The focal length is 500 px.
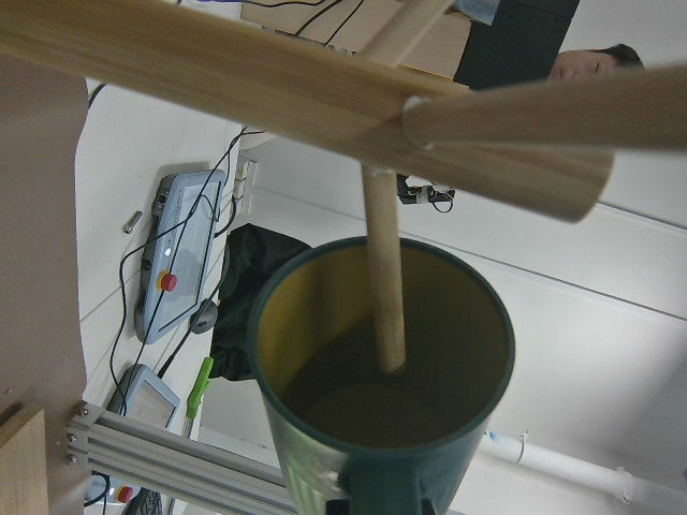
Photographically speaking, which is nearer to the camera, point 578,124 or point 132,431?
point 578,124

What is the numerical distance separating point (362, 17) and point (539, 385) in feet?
7.70

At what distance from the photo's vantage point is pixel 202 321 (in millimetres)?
1150

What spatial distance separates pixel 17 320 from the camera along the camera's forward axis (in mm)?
380

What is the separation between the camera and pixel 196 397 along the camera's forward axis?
4.382ft

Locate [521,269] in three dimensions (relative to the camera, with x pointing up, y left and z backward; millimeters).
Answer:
(-46, -864, -2437)

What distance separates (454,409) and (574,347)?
2654mm

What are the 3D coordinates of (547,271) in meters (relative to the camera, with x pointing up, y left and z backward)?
(-0.056, -0.986, -2.415)

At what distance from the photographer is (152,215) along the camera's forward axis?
0.79m

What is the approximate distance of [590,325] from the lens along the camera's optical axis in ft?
8.13

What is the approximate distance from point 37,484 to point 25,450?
0.06 meters

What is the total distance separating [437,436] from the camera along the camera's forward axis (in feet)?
0.60

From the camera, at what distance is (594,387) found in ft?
8.57

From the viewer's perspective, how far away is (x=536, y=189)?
0.12 m

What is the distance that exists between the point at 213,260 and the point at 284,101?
1.06m

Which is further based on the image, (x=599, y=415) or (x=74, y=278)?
(x=599, y=415)

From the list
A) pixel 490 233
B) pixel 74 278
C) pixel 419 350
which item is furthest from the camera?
pixel 490 233

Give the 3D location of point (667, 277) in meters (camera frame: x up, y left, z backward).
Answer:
(-0.078, -1.496, -2.305)

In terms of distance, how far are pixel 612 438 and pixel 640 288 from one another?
91.8cm

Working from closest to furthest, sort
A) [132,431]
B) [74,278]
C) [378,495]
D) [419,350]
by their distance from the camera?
[378,495], [419,350], [74,278], [132,431]

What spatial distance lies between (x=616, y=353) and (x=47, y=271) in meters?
2.69

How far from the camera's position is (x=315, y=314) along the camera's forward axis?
17.7 centimetres
